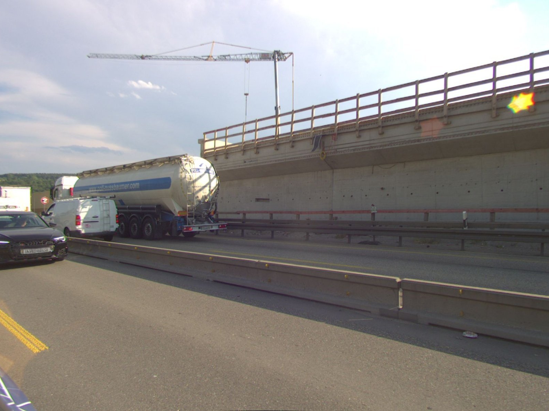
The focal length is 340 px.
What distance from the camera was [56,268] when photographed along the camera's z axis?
8.73m

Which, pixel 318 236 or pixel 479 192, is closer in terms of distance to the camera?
pixel 479 192

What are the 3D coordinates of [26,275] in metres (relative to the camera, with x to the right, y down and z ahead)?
(-5.55, 1.53, 7.54)

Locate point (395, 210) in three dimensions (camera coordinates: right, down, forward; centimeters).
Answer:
(512, 22, 1463)

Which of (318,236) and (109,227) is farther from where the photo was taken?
(318,236)

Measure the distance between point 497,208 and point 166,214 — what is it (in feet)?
45.6

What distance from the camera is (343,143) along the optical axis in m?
16.7

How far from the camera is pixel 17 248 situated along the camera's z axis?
30.0ft

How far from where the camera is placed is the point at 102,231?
13953 millimetres

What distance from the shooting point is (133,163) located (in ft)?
54.8

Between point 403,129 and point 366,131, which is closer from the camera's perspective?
point 403,129

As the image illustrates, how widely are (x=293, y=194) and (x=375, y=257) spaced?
10718 millimetres

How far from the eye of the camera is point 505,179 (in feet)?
44.1

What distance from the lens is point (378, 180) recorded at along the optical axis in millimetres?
16763

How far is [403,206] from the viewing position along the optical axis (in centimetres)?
1599

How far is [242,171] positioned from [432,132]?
11314mm

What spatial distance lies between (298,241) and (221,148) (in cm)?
1009

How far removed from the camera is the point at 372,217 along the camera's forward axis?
602 inches

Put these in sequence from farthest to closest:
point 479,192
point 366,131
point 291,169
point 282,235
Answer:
point 291,169 → point 282,235 → point 366,131 → point 479,192

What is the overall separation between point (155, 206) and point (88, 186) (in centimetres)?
709

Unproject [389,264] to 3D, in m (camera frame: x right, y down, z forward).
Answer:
(2.83, 1.42, 8.51)

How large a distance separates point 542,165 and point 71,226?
18322 millimetres

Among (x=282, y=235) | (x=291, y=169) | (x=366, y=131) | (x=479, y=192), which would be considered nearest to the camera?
(x=479, y=192)
